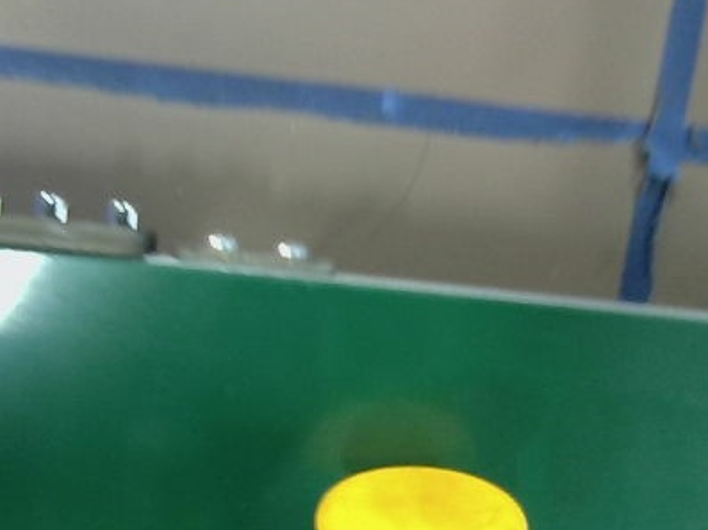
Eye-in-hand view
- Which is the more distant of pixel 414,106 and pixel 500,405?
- pixel 414,106
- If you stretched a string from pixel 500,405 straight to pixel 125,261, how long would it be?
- ~8.4 centimetres
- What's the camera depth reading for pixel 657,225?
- ~24.9 centimetres
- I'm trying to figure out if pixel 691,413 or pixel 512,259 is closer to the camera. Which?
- pixel 691,413
